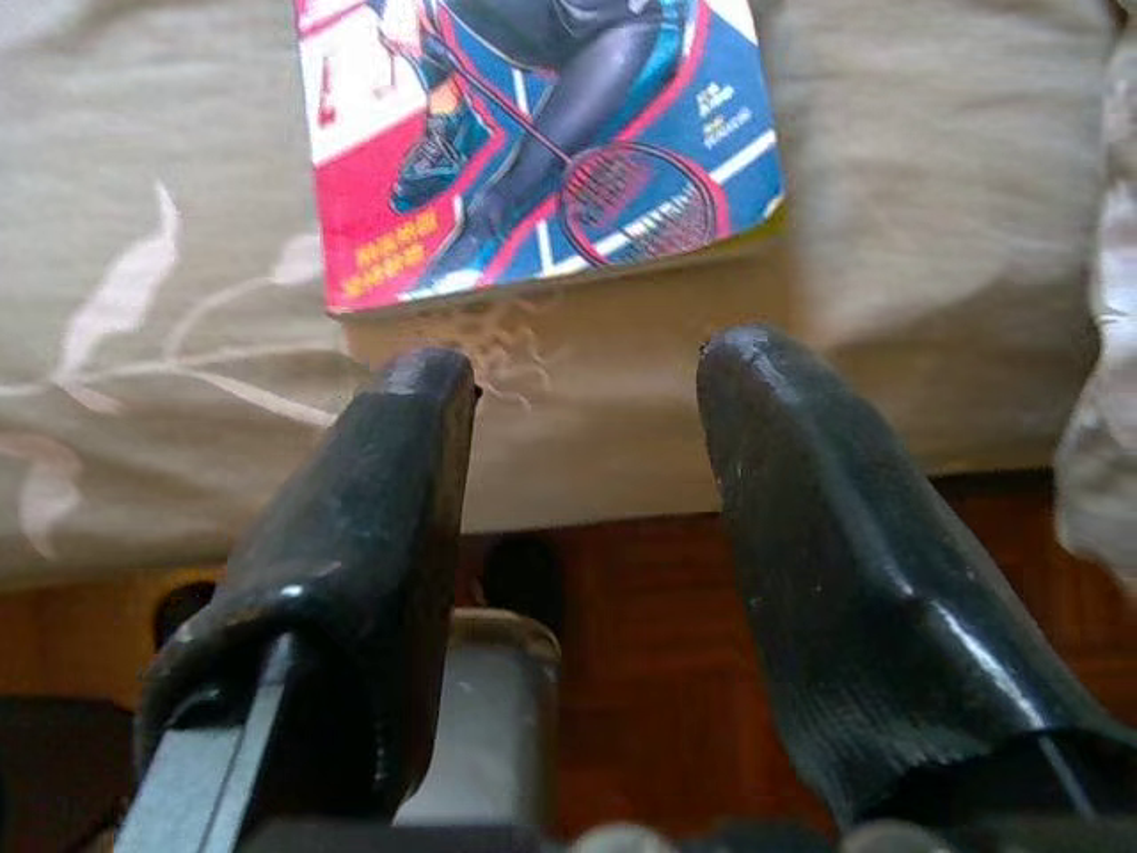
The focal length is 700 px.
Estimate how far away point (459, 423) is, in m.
0.084
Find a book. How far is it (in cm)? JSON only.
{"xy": [507, 143], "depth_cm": 22.3}
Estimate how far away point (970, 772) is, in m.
0.060
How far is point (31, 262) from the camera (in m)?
0.232
